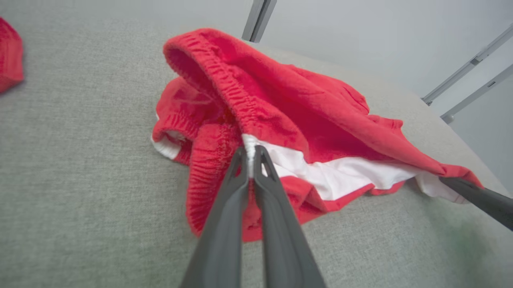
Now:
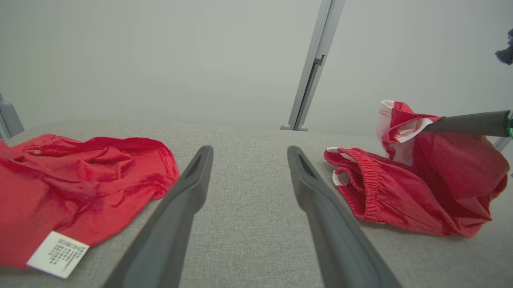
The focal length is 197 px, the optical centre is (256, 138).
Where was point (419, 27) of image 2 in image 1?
out of view
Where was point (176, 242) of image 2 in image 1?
on the gripper
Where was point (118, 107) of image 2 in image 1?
out of view
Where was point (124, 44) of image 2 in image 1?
out of view
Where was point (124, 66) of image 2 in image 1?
out of view
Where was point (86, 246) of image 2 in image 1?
out of view
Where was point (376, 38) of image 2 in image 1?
out of view
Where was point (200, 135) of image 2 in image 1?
[88, 18]
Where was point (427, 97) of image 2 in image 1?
[396, 30]
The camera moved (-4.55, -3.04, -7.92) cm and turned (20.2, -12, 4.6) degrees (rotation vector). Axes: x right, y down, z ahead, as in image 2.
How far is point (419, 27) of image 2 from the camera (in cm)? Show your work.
Match in image 1: out of view, so can't triangulate
Estimated depth ≈ 63.2 cm
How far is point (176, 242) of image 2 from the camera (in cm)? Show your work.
Match in image 1: it moves with the camera, so can't triangulate
Estimated depth ≈ 6.4 cm
